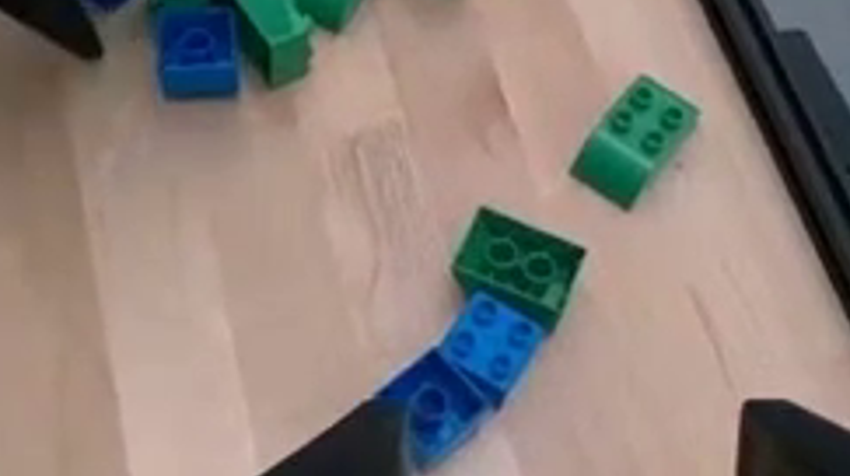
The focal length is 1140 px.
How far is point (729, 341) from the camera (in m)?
0.471
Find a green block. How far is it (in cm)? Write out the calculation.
Position in the image: (631, 145)
Opposite edges: (599, 190), (672, 92)
Size in pixels = sqrt((672 - 599)**2 + (190 - 92)**2) = 122 px
True size ~ 5.6 cm
Distance from the camera = focal length * true size / size in pixels = 1140 * 5.6 / 122 = 52.3 cm
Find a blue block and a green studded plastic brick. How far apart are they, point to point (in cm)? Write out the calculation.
Blue block: at (197, 33), depth ~ 48.3 cm
Green studded plastic brick: at (515, 260), depth ~ 45.4 cm
Offset across the image ~ 16.6 cm
Depth offset = 48.3 - 45.4 = 2.9 cm
Distance = sqrt(offset across the image**2 + depth offset**2) = sqrt(16.6**2 + 2.9**2) = 16.9 cm
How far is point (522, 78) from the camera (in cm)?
51.9
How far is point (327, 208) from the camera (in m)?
0.474
